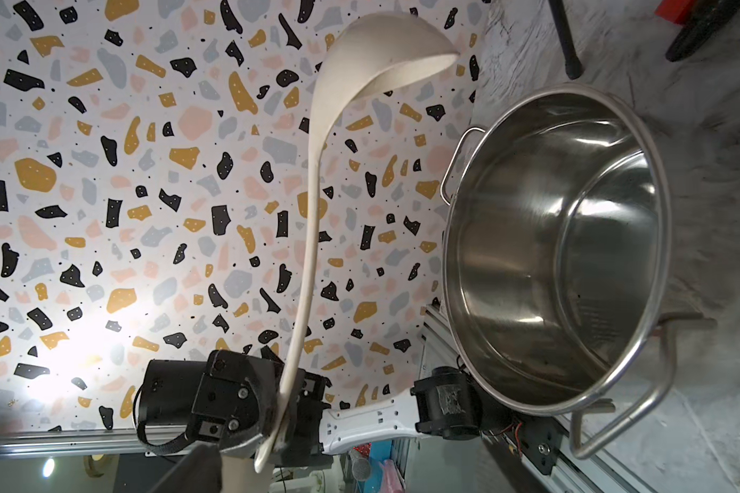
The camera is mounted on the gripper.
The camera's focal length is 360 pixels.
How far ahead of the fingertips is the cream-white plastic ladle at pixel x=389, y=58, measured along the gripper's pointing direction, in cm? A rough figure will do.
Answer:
13
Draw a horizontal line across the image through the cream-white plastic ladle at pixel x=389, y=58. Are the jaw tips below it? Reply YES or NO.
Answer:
YES
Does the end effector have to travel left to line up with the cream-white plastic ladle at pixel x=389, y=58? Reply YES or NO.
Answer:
NO
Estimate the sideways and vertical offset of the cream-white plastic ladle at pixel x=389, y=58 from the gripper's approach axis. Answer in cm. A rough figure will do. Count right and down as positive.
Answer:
(2, -9)
